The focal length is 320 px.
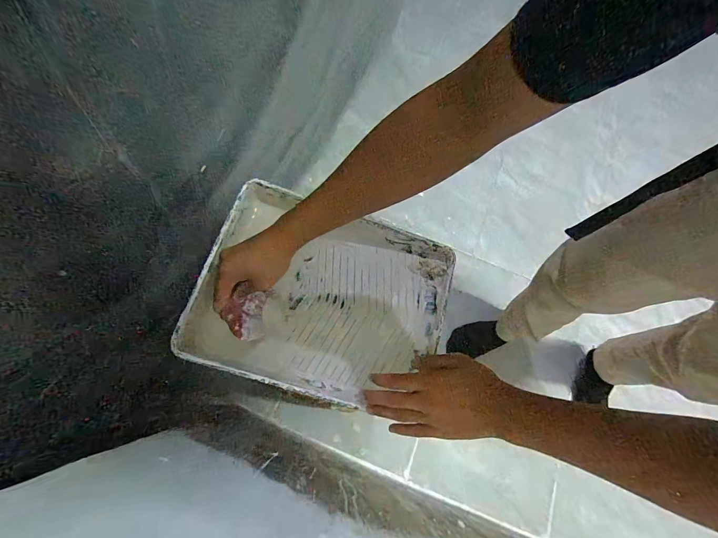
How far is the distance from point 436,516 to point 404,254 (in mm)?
564

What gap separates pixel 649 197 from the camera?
427 mm

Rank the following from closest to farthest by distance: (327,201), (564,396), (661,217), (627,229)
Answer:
(327,201) < (661,217) < (627,229) < (564,396)

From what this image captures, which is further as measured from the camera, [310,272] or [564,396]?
[564,396]

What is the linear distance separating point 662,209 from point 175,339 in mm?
653

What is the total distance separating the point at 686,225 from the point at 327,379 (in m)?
0.513

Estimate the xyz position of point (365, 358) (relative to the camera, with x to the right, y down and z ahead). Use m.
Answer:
(0.009, 0.137, 0.489)

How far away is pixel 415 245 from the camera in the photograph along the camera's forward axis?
20.73 inches

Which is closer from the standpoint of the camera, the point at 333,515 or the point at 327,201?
the point at 327,201

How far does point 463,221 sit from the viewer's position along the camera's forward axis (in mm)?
1068

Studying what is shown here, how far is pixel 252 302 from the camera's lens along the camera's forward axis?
44.6 centimetres

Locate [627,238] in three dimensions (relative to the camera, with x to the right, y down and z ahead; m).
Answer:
(0.400, -0.046, 0.475)

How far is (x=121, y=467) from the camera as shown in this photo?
0.326 meters

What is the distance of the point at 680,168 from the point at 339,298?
0.473m

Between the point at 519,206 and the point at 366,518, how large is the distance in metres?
0.967

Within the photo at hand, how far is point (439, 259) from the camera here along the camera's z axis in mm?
521

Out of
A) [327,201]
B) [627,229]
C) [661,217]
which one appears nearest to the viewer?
[327,201]

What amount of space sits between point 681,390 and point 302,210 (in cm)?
77.4

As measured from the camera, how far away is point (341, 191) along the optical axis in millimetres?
345

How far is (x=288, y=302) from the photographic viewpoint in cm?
49.7

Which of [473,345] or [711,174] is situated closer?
[711,174]

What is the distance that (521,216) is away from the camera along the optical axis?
106.5cm

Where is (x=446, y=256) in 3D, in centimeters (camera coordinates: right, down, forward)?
(14.3, -2.0, 52.0)
